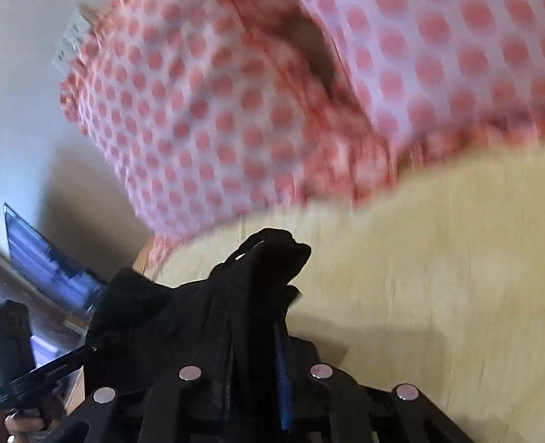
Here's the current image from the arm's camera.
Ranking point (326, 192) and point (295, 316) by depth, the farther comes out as point (326, 192).
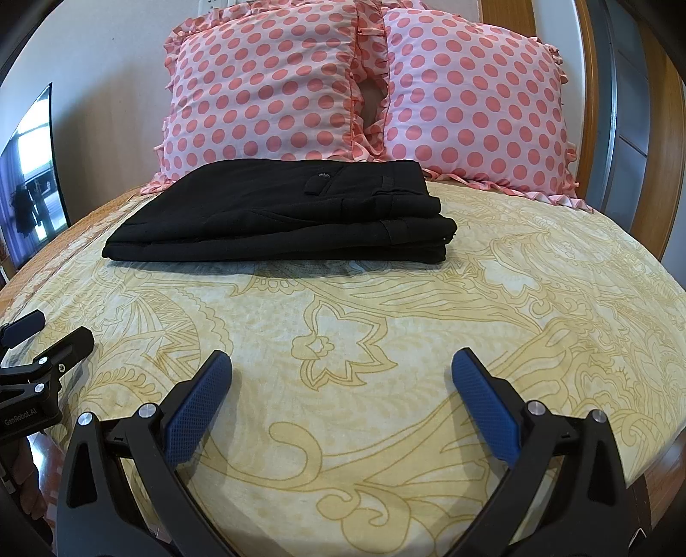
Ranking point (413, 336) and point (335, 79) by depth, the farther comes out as point (335, 79).
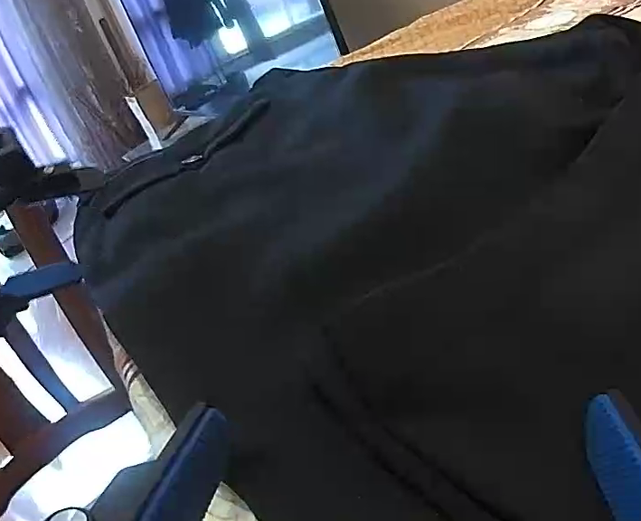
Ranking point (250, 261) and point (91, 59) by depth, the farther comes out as point (91, 59).
